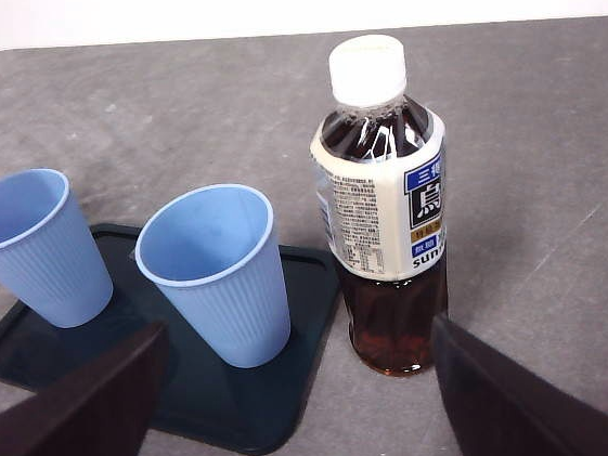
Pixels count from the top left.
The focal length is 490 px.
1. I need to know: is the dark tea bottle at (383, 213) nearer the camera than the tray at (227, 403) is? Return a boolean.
true
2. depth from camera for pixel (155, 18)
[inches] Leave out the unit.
29.2
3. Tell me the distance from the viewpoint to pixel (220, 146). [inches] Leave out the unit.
21.1
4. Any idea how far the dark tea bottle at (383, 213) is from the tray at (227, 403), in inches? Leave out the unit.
7.0
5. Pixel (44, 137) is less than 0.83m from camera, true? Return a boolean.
true
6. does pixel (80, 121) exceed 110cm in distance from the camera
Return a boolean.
false
